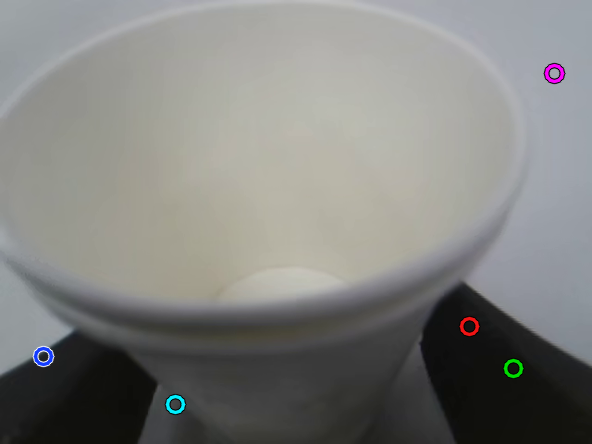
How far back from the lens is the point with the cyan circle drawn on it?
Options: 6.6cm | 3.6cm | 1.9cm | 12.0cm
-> 12.0cm
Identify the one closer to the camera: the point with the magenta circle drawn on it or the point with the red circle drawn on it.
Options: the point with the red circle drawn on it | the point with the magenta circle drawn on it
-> the point with the red circle drawn on it
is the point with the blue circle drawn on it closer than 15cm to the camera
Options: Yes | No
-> Yes
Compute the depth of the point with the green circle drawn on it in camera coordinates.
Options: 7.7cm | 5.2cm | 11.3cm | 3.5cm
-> 7.7cm
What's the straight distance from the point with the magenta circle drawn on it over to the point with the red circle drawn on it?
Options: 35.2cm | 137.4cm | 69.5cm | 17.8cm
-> 17.8cm
